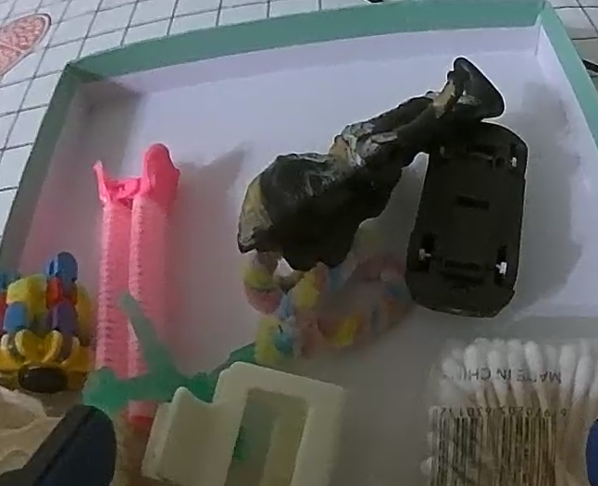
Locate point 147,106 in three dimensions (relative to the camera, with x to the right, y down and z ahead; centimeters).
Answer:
(-7.5, -6.7, 26.9)

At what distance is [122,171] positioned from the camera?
0.816 feet

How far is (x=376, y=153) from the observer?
6.62 inches

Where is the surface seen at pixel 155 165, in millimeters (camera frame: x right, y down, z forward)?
(-55, -29, 212)

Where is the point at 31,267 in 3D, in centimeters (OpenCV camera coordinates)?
(-10.9, 1.0, 21.4)

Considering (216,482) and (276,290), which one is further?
(276,290)

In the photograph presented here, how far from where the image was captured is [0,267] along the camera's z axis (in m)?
0.197

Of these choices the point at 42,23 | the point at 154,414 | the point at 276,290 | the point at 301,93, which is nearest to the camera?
the point at 154,414

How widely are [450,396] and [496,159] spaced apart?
8.7 cm

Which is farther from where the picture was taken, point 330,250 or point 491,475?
point 330,250

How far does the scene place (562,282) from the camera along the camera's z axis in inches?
7.28

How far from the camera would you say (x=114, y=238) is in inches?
7.84

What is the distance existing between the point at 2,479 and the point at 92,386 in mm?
74

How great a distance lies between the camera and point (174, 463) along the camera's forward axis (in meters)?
0.138

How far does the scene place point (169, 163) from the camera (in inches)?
8.65

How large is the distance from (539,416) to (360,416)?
59 millimetres

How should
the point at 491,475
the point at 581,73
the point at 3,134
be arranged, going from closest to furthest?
the point at 491,475
the point at 581,73
the point at 3,134

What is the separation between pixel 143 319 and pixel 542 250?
0.140m

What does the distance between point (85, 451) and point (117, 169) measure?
0.575 ft

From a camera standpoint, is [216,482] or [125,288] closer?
[216,482]

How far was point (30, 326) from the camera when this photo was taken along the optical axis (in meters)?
0.170

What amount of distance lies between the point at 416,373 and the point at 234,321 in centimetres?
6.5

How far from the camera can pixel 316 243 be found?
0.163 meters
